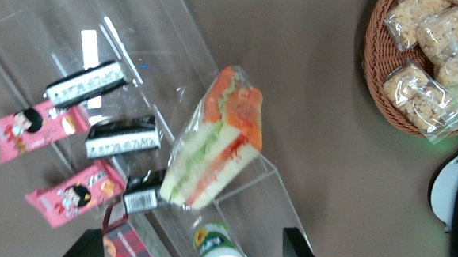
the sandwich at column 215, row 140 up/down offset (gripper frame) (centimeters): up 3
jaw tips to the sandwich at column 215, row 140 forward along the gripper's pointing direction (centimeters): 7
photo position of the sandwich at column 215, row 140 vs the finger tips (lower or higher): higher
